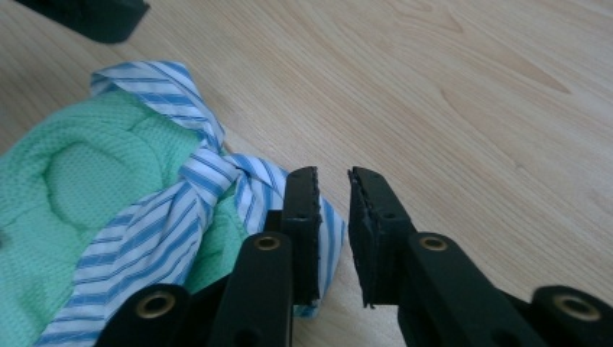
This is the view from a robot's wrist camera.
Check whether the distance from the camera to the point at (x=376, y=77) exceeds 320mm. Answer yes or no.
No
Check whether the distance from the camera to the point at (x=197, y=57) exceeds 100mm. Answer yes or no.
Yes
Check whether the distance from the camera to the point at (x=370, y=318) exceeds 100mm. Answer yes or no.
Yes
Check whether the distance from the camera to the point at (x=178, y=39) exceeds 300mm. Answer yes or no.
No
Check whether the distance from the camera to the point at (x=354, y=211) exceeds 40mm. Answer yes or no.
Yes
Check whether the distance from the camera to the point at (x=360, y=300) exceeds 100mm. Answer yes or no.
Yes
